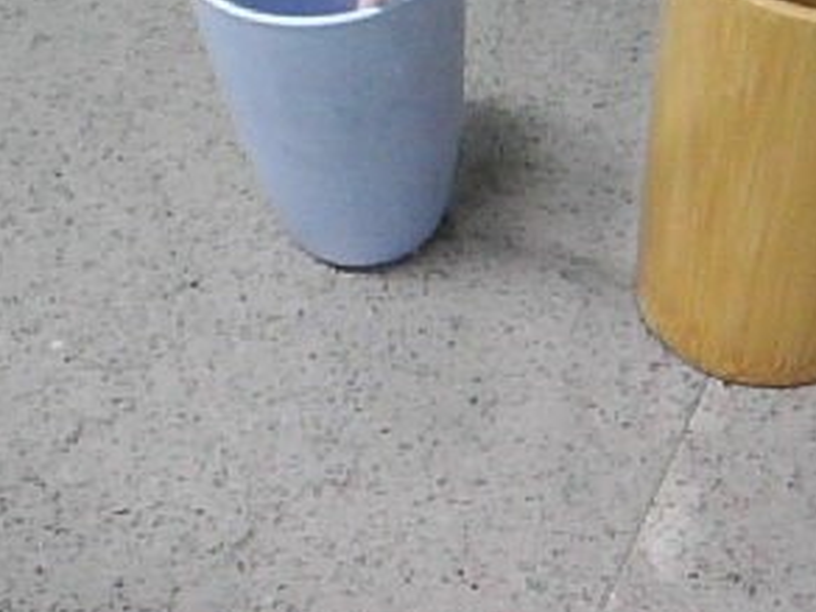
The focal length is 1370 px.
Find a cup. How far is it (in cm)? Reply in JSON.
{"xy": [342, 90], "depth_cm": 36.9}
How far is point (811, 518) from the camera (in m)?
0.383
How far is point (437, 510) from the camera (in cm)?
39.0
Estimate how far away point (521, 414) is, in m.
0.408
